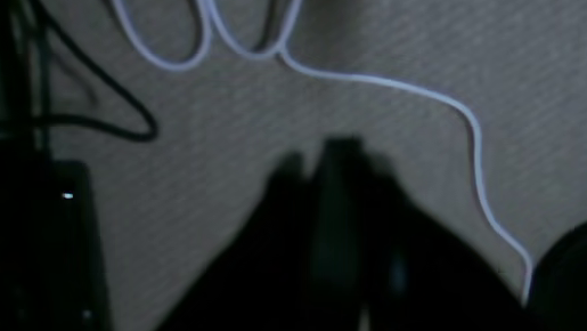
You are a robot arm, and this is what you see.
I'd like the distance from the camera to pixel x=125, y=211.
A: 13in
B: 22in
C: 7in
Answer: B: 22in
Along the viewing direction, how far away is pixel x=533, y=56?
A: 22in
B: 38in
Answer: A: 22in
Based on this photo, what's the distance between pixel x=533, y=56 and pixel x=438, y=63?
A: 4in
B: 8in
C: 16in
Answer: A: 4in
Along the viewing direction, how far away is pixel x=438, y=63?
A: 31in
B: 22in
C: 11in
D: 16in
Answer: B: 22in
Report the point-to-point distance between pixel x=553, y=204 and pixel x=230, y=54.
A: 8in
B: 14in
Answer: B: 14in
